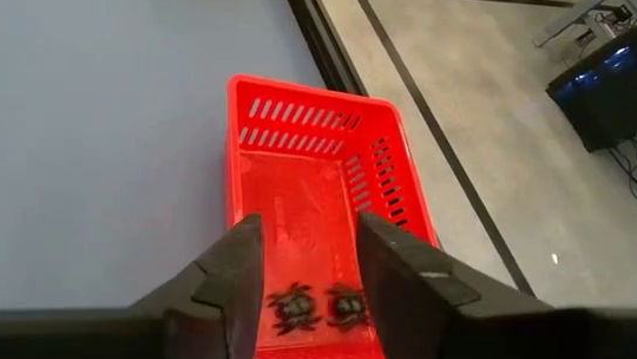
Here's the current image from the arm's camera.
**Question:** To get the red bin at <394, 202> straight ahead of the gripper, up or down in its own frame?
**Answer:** down

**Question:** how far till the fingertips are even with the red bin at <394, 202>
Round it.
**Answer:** 12 cm

